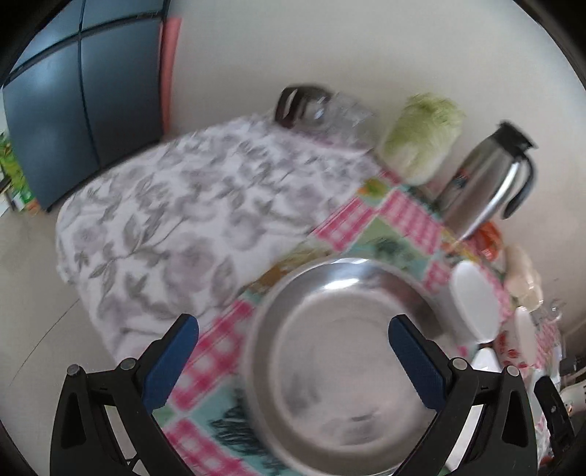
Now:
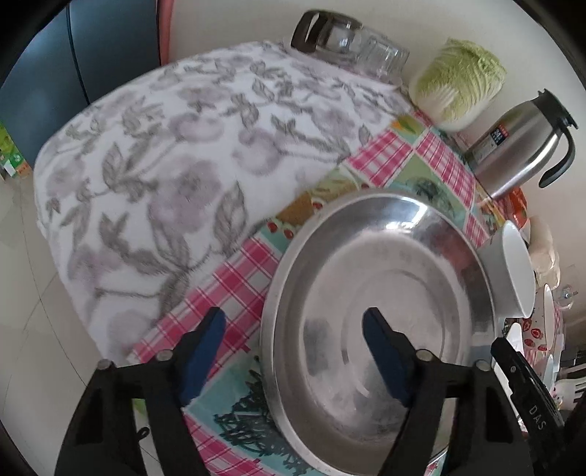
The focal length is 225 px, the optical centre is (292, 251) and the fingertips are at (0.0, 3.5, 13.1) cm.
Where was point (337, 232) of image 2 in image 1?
[300, 291]
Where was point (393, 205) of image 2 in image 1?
[347, 268]
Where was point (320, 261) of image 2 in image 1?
[287, 312]
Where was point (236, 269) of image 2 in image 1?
[227, 318]
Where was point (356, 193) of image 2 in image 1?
[316, 261]
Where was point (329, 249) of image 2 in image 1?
[294, 304]
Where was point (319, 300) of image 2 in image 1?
[290, 341]
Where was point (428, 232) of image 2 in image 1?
[381, 285]
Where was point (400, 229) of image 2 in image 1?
[355, 285]
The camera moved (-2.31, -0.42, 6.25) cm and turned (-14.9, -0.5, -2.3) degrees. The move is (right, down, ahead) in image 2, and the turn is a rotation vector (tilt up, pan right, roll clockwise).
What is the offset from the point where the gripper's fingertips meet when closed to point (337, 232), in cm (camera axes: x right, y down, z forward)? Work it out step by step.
In image 1: (300, 291)
Lens distortion: small
With the camera's turn undone = (300, 291) rotated by (14.9, 0.5, 2.3) degrees = (301, 232)
Shift in x = 301 - 337 = -36 px
Pixels from centre = 301 - 292 = 9 px
Depth = (focal length * move right - pixels from centre * move ahead) / shift = (225 * (-2.31) - 9 * 6.25) / (-36) = (-519.75 - 56.25) / (-36) = -576 / (-36) = 16.0 cm
Right of the camera = (x - centre x) * depth / focal length = (337 - 292) * 16.0 / 225 = 3.2 cm
Down from the camera = (y - centre y) * depth / focal length = (232 - 251) * 16.0 / 225 = -1.4 cm
From the fingertips = (right, down, depth) - fingertips = (3.2, -1.4, 16.0) - (0.0, 3.5, 13.1) = (3.2, -4.9, 2.9) cm
Would the fingertips close on that exact spot? no
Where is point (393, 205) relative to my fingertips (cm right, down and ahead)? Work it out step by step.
In image 1: (347, 268)
Lens distortion: too large to triangulate
Estimated depth: about 16.8 cm
Right of the camera: about 8.3 cm
Down from the camera: about -3.8 cm
From the fingertips = (right, down, depth) - fingertips = (8.3, -3.8, 16.8) - (0.0, 3.5, 13.1) = (8.3, -7.3, 3.7) cm
Would the fingertips close on that exact spot? no
